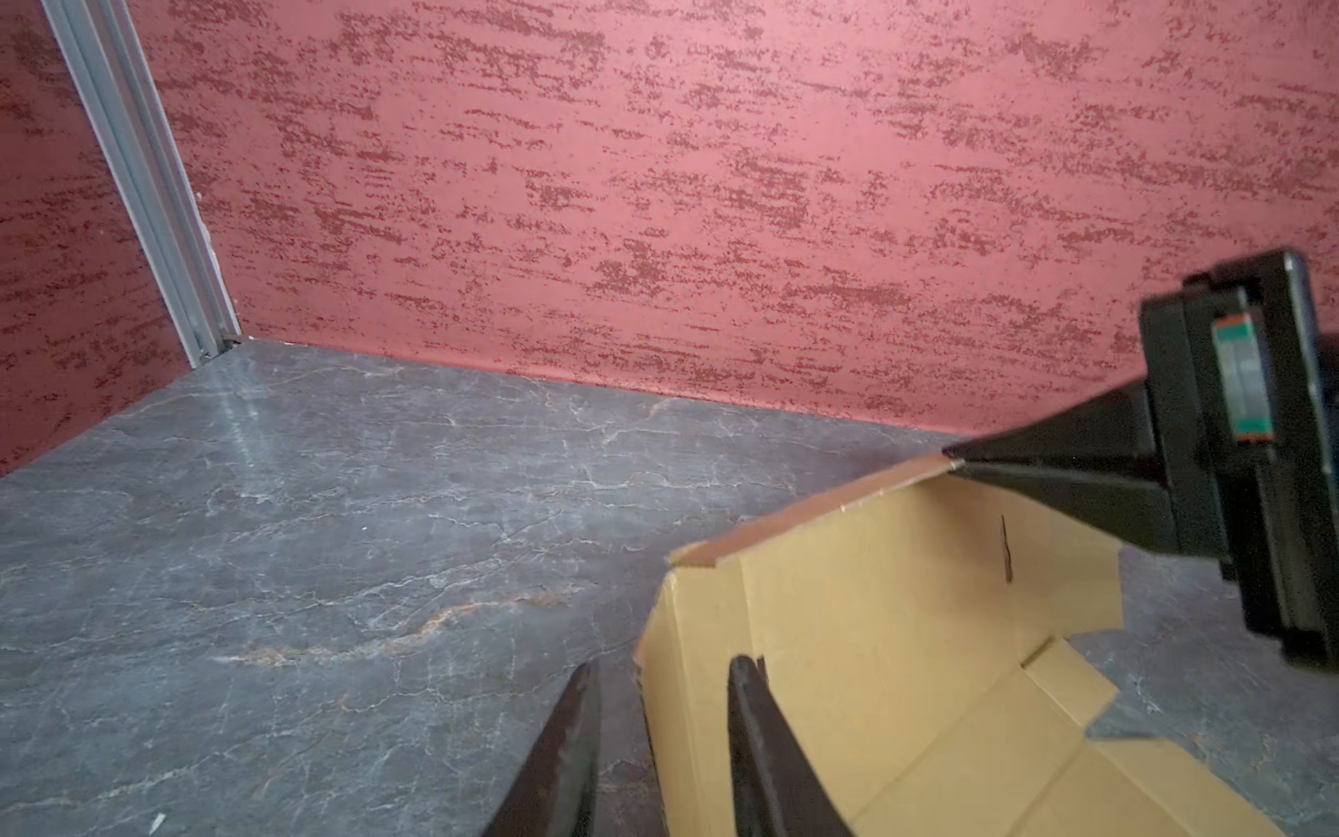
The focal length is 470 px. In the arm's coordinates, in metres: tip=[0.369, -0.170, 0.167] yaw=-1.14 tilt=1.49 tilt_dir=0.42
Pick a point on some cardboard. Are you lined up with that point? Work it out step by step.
Cardboard: pixel (909, 594)
Where the gripper would land if lowered straight down: below the image
Gap right in the image ≈ 0.120 m
Gap up in the image ≈ 0.084 m
Image right, in the arm's axes = (cos(yaw), sin(yaw)) = (cos(-1.14), sin(-1.14)) = (0.418, -0.909)
Image up, in the arm's axes = (-sin(yaw), cos(yaw)) = (0.909, 0.418)
Move = gap right * image right + gap up * image up = 0.120 * (0.418, -0.909) + 0.084 * (0.909, 0.418) = (0.127, -0.074) m
New position = tip + move = (0.369, -0.170) + (0.127, -0.074) = (0.496, -0.244) m
Length of the move = sqrt(0.127^2 + (-0.074)^2) = 0.147 m
Lined up (within 0.02 m)? 0.147 >= 0.02, so no
